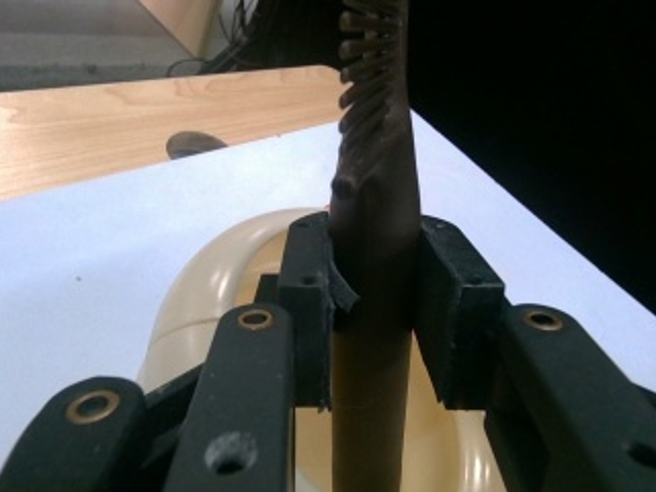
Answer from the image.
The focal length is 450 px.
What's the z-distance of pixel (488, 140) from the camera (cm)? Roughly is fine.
111 cm
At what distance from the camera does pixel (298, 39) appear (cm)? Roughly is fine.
130 cm
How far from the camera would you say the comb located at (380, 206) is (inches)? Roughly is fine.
4 in
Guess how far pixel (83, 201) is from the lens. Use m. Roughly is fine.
0.21 m
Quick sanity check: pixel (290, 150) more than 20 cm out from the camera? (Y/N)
Y
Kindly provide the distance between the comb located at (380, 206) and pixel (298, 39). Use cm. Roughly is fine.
135 cm
